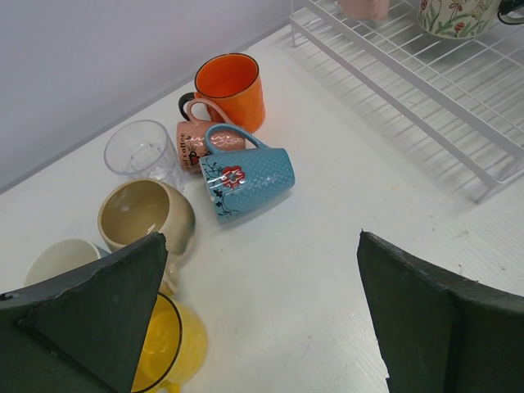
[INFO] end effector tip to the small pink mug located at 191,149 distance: 11.4 inches
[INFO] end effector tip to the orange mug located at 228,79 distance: 15.0 inches
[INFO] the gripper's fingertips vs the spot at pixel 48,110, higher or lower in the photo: lower
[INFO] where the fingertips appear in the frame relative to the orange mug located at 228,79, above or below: below
